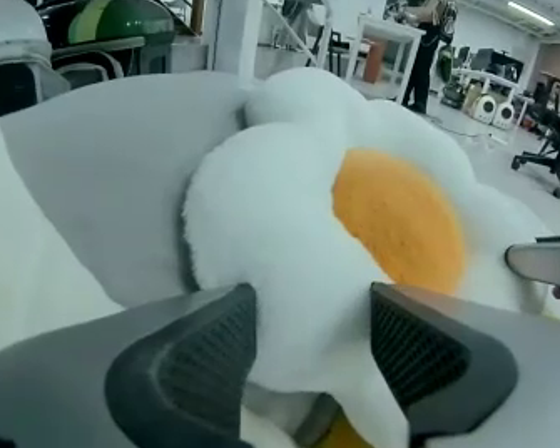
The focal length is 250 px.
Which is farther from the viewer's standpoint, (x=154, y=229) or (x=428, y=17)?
(x=428, y=17)

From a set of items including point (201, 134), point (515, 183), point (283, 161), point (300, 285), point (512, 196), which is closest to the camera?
point (300, 285)

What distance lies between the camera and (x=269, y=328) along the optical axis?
118 millimetres

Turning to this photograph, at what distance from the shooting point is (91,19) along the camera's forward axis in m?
0.296

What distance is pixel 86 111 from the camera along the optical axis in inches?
5.27

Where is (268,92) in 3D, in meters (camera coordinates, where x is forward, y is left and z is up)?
(0.168, 0.010, 0.095)

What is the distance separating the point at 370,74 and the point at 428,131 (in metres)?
4.427

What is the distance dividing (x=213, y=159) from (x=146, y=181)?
0.037m

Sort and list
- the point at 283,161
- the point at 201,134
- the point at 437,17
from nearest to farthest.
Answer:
the point at 283,161 → the point at 201,134 → the point at 437,17

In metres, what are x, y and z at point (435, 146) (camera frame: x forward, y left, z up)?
(0.210, -0.151, 0.071)

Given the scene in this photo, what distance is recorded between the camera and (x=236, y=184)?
0.384ft

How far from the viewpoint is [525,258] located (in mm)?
141

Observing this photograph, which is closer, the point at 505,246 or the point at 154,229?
the point at 154,229

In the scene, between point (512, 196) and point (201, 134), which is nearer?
point (201, 134)

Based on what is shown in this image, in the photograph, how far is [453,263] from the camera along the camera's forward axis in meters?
0.156

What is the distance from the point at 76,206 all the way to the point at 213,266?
7.2 centimetres

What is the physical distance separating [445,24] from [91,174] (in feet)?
9.177

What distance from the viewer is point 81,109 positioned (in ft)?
0.435

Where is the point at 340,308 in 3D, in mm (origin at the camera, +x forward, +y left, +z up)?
(112, -26, -38)

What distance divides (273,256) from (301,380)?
5.7 cm

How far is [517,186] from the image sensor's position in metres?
1.020

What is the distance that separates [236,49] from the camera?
108.8 cm

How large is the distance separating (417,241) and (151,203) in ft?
0.511
